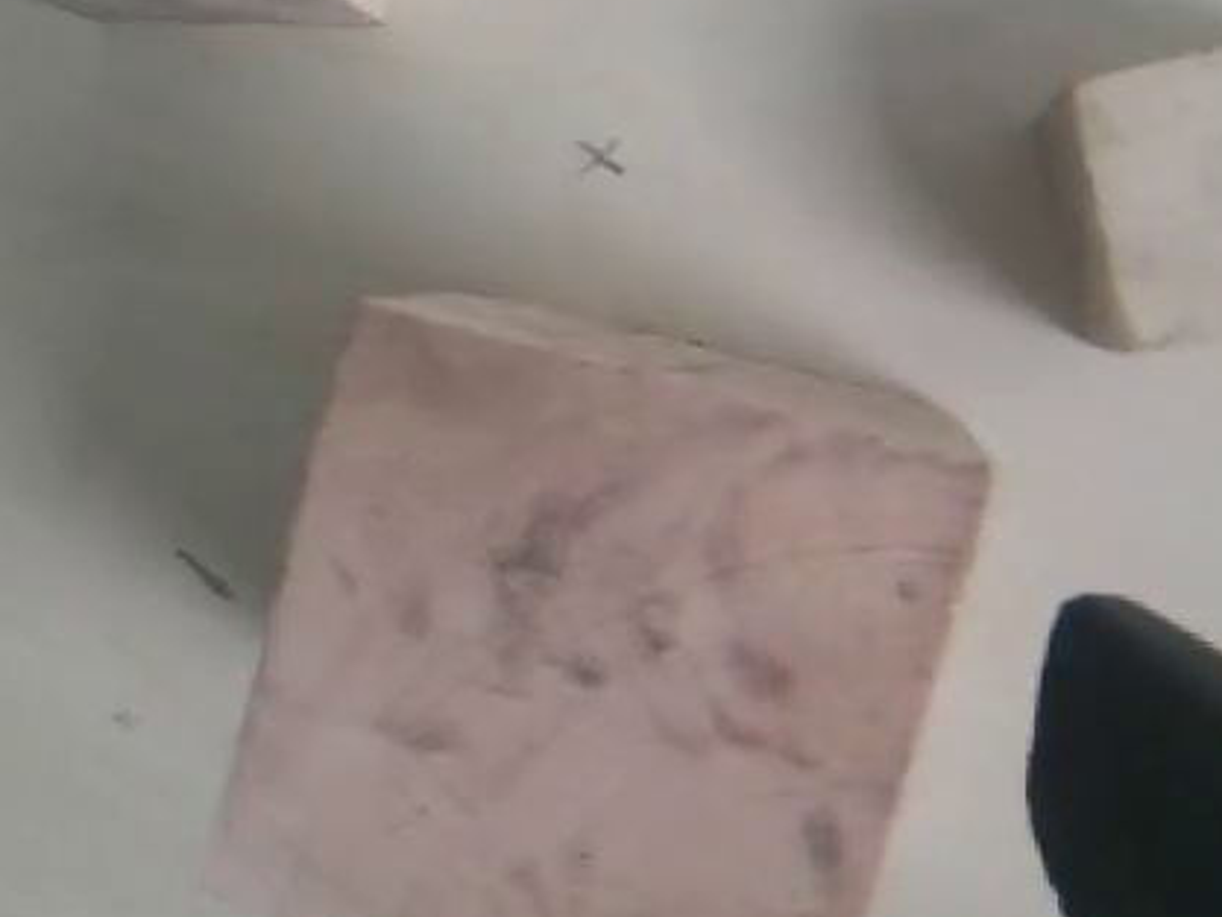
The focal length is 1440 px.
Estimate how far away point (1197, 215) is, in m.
0.193
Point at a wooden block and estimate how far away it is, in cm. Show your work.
Position in the image: (616, 602)
Edge pixels: (286, 583), (906, 760)
Apparent span = √((906 - 286)² + (760 - 583)²) = 645 px
Physical span ≈ 7.3 cm
Depth = focal length × physical span / apparent span = 1440 × 7.3 / 645 = 16.3 cm
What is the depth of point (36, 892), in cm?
28.8
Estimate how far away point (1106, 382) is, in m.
0.232
